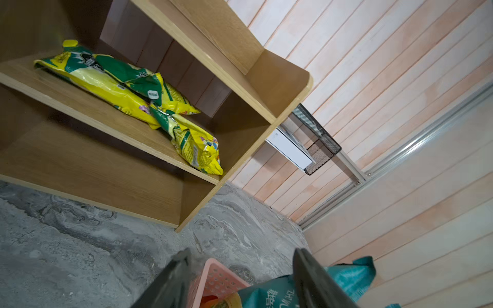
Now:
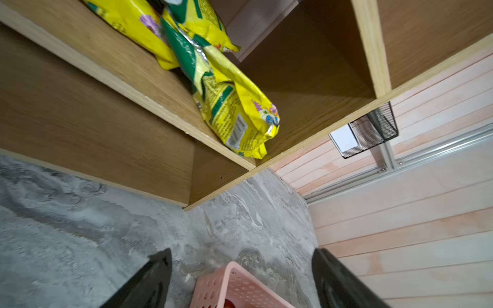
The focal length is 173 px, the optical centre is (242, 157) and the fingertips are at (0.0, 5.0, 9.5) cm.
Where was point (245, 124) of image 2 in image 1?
[196, 149]
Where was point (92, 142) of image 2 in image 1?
[108, 184]
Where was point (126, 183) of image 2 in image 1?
[131, 210]
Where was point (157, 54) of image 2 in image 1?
[148, 122]
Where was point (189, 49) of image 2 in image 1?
[164, 117]
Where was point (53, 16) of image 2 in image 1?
[99, 113]
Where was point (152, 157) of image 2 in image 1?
[149, 191]
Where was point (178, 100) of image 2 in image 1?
[161, 144]
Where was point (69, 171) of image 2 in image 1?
[93, 203]
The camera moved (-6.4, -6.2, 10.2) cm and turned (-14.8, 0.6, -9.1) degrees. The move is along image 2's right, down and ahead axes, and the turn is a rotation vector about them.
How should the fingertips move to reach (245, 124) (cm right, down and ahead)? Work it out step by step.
In image 1: (196, 149)
Lens distortion: small
Without the rotation = (196, 149) rotated by (14.8, -0.6, 9.1) degrees = (197, 95)
Shift in x = 197 - 245 = -48 px
Pixels from centre = 197 - 242 = -45 px
Depth = (focal length * move right - pixels from centre * move ahead) / shift = (173 * (-6.4) - (-45) * 10.2) / (-48) = (-1107.2 - (-459)) / (-48) = -648.2 / (-48) = 13.5 cm
Right of the camera ≈ 0.2 cm
Down from the camera ≈ -2.4 cm
Offset = (right, down, depth) - fingertips = (0.2, -2.4, 13.5) - (0.0, 5.0, 9.5) = (0.2, -7.4, 4.0) cm
Between the fingers? no
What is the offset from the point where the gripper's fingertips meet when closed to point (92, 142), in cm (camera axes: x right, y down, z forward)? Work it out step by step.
In image 1: (108, 184)
Lens distortion: small, but non-square pixels can throw off triangulation
Depth by eye ≈ 23.1 cm
Right of the camera = (x - centre x) * depth / focal length = (92 - 242) * 23.1 / 173 = -20.0 cm
Down from the camera = (y - centre y) * depth / focal length = (142 - 157) * 23.1 / 173 = -2.0 cm
Offset = (right, down, depth) - fingertips = (-20.0, -2.0, 23.1) - (0.0, 5.0, 9.5) = (-20.0, -7.0, 13.6) cm
Between the fingers? no
